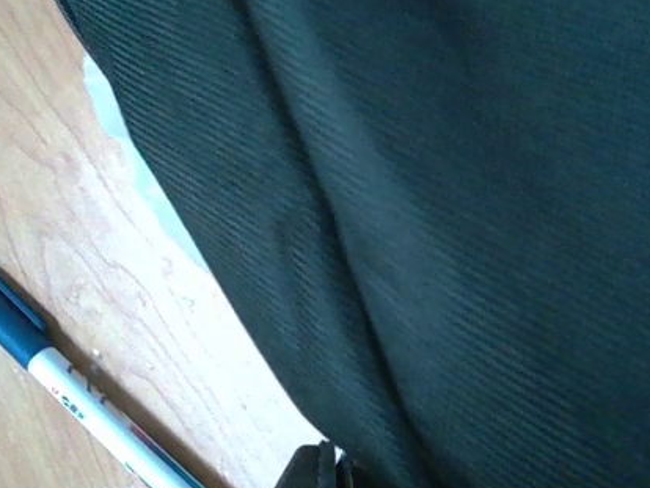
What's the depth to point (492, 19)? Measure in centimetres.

around 10.8 centimetres

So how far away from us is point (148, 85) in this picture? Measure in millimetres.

around 97 millimetres

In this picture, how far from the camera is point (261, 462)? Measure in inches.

around 6.8 inches

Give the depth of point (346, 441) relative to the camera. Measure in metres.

around 0.085 metres

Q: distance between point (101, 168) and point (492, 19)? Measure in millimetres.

around 127 millimetres

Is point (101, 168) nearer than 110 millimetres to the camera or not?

no

